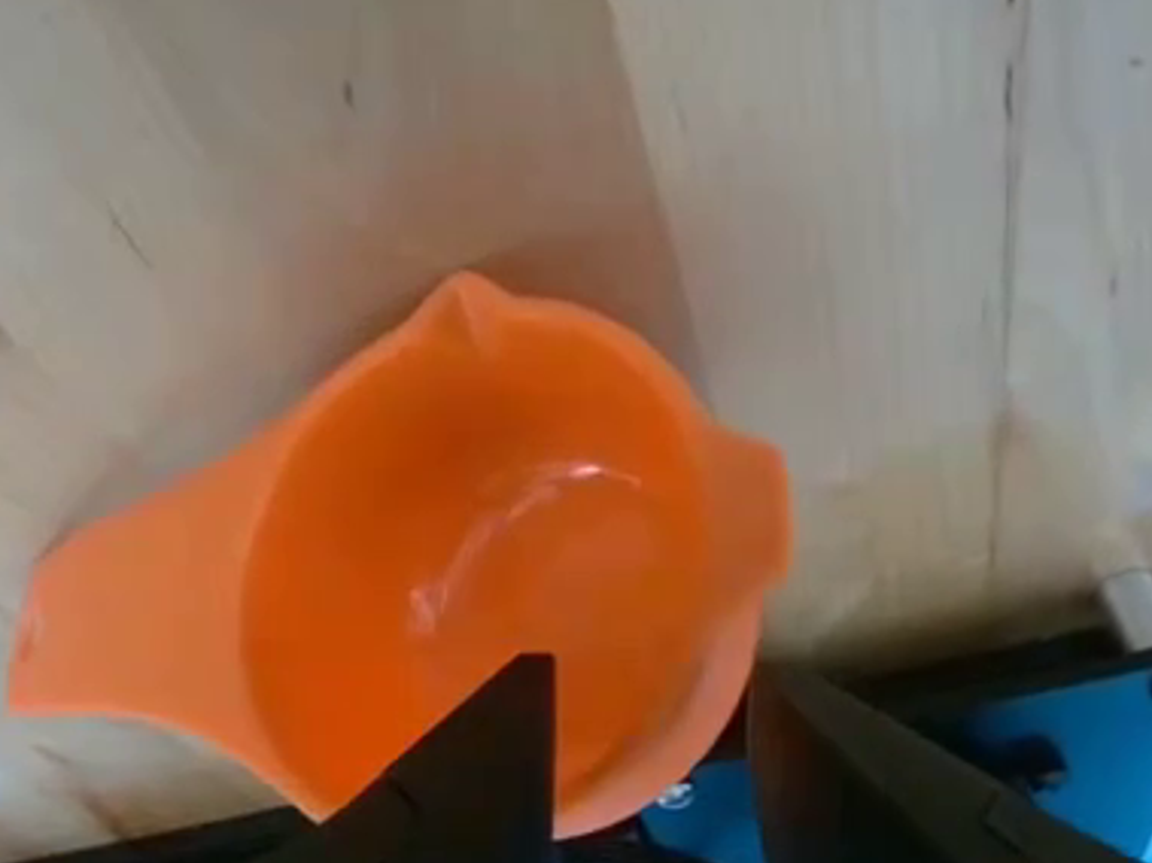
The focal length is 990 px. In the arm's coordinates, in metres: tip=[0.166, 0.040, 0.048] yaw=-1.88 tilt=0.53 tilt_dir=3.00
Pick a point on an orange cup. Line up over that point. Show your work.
Orange cup: pixel (500, 502)
Where the gripper would land: (588, 404)
Gap right in the picture ≈ -0.013 m
Gap up in the picture ≈ -0.021 m
Picture right, in the arm's axes = (cos(yaw), sin(yaw)) = (cos(-1.88), sin(-1.88)) = (-0.304, -0.953)
Picture up, in the arm's axes = (-sin(yaw), cos(yaw)) = (0.953, -0.304)
Move = gap right × picture right + gap up × picture up = -0.013 × (-0.304, -0.953) + (-0.021) × (0.953, -0.304) = (-0.016, 0.019) m
New position = tip + move = (0.166, 0.040) + (-0.016, 0.019) = (0.150, 0.059) m
Length of the move = √((-0.016)² + 0.019²) = 0.025 m
Lined up before moving (within 0.02 m)? 0.025 ≥ 0.02, so no
